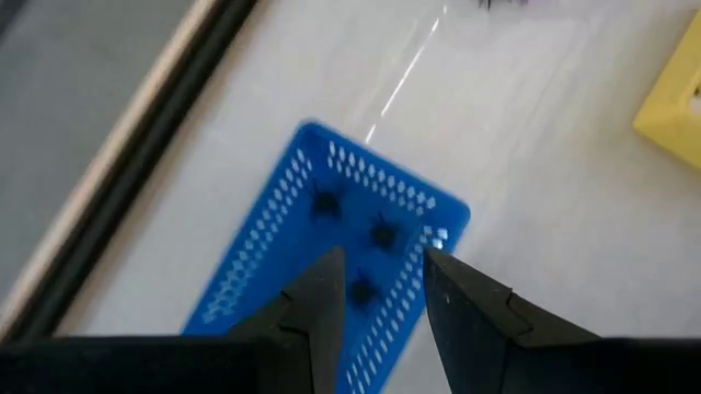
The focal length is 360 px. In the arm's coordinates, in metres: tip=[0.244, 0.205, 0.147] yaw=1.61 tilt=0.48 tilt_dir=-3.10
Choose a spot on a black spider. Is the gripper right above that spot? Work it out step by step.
Black spider: at (364, 291)
Going straight down, the gripper lands at: (369, 252)
Offset right in the image ≈ -0.004 m
Offset up in the image ≈ -0.027 m
Image right, in the arm's axes = (cos(yaw), sin(yaw)) = (cos(1.61), sin(1.61)) = (-0.039, 0.999)
Image up, in the arm's axes = (-sin(yaw), cos(yaw)) = (-0.999, -0.039)
Move = offset right · image right + offset up · image up = -0.004 · (-0.039, 0.999) + (-0.027) · (-0.999, -0.039) = (0.027, -0.003) m
Goal = tip + move = (0.244, 0.205) + (0.027, -0.003) = (0.271, 0.202) m
Length of the move = √(0.027² + (-0.003)²) = 0.027 m
Lined up (within 0.02 m)? 0.027 ≥ 0.02, so no
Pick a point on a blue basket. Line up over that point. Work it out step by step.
Blue basket: at (388, 200)
Going straight down, the gripper lands at: (369, 252)
Offset right in the image ≈ 0.013 m
Offset up in the image ≈ 0.037 m
Image right, in the arm's axes = (cos(yaw), sin(yaw)) = (cos(1.61), sin(1.61)) = (-0.039, 0.999)
Image up, in the arm's axes = (-sin(yaw), cos(yaw)) = (-0.999, -0.039)
Move = offset right · image right + offset up · image up = 0.013 · (-0.039, 0.999) + 0.037 · (-0.999, -0.039) = (-0.037, 0.012) m
Goal = tip + move = (0.244, 0.205) + (-0.037, 0.012) = (0.207, 0.217) m
Length of the move = √((-0.037)² + 0.012²) = 0.039 m
Lined up before moving (within 0.02 m)? 0.039 ≥ 0.02, so no
